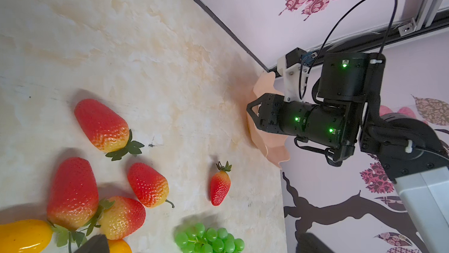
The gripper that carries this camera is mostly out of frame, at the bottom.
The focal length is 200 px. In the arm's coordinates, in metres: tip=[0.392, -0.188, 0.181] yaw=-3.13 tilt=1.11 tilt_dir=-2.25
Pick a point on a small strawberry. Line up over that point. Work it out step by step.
Small strawberry: at (149, 183)
Spot straight below the gripper: (77, 224)
Error right in the picture ≈ 0.073 m
Error up in the picture ≈ 0.036 m
Picture right, in the arm's axes = (cos(yaw), sin(yaw)) = (cos(-3.13), sin(-3.13)) = (-1.000, -0.012)
Picture up, in the arm's axes = (-sin(yaw), cos(yaw)) = (0.012, -1.000)
Move = error right · picture right + error up · picture up = 0.073 · (-1.000, -0.012) + 0.036 · (0.012, -1.000) = (-0.073, -0.037) m
New position = tip + move = (0.392, -0.188) + (-0.073, -0.037) = (0.319, -0.225) m
Length of the move = √((-0.073)² + (-0.037)²) = 0.082 m
Lined up already (within 0.02 m)? 0.082 ≥ 0.02, so no
